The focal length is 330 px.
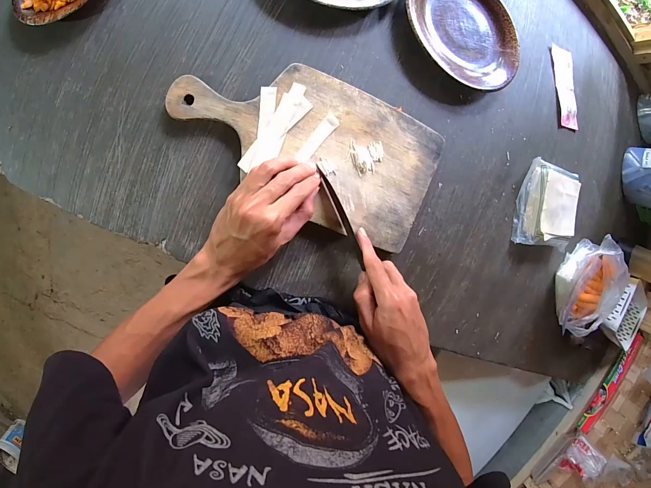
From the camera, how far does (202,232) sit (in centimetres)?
35.5

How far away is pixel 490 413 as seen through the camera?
74.1cm

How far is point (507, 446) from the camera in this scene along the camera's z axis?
0.822m

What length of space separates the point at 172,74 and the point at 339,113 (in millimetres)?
194

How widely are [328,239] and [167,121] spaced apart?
0.232 meters

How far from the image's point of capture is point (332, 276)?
0.406 metres

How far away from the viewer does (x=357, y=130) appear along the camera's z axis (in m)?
0.356

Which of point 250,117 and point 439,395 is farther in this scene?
point 439,395

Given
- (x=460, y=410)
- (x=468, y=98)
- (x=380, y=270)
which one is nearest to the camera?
(x=380, y=270)

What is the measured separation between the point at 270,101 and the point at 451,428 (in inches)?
18.17

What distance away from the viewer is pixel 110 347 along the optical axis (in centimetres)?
30.3

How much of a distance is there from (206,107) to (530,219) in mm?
489

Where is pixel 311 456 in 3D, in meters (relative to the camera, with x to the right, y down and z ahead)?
(-0.004, 0.139, 0.182)

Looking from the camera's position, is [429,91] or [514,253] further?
[514,253]

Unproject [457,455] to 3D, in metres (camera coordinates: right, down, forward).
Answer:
(0.194, 0.291, 0.359)

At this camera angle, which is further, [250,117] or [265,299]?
[265,299]

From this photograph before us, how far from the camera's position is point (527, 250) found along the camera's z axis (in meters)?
0.492

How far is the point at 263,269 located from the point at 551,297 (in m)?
0.560

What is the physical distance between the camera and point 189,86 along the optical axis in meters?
0.299

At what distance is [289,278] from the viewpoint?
39.3cm

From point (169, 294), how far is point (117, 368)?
116 millimetres

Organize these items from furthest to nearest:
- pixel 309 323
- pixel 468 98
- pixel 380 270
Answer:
pixel 468 98 → pixel 380 270 → pixel 309 323

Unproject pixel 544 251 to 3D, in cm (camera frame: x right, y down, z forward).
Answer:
(40.6, 1.6, 50.8)
